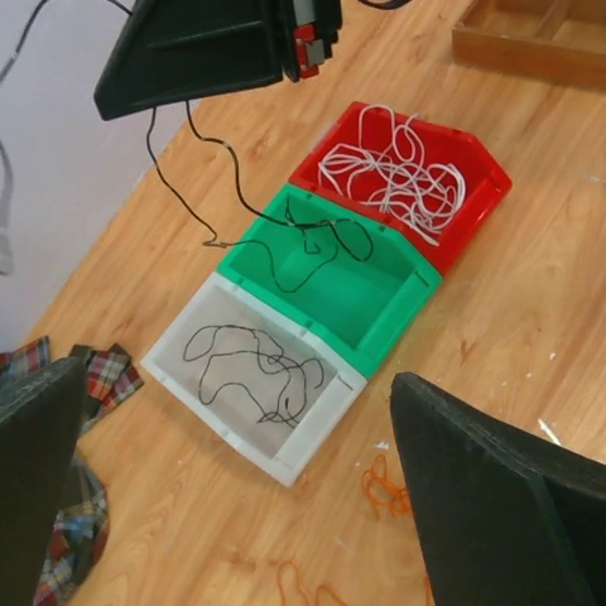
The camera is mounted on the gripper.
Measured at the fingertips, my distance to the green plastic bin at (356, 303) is 17 inches.
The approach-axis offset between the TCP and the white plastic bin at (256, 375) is 9 inches.
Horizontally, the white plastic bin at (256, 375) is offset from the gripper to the right.
